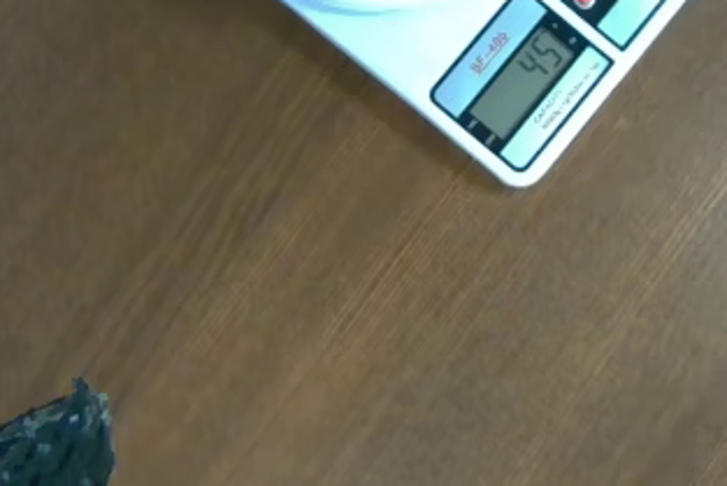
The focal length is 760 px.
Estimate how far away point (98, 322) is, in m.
0.350
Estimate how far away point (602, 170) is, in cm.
35.3
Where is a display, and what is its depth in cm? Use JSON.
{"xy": [530, 73], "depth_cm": 34.2}
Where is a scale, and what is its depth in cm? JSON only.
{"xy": [500, 29], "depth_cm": 34.2}
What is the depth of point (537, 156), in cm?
33.9
